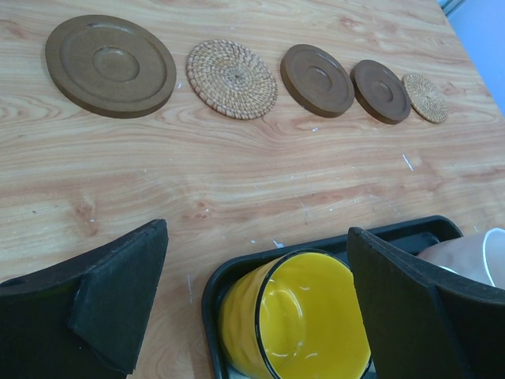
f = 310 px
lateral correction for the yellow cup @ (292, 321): Right 3.0 cm.
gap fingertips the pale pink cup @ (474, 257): 24.5 cm.
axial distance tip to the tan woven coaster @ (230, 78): 23.3 cm.
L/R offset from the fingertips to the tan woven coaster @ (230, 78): Left 3.4 cm.
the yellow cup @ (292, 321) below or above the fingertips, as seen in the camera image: Below.
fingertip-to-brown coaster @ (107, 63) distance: 23.4 cm.
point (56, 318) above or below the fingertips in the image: Below.
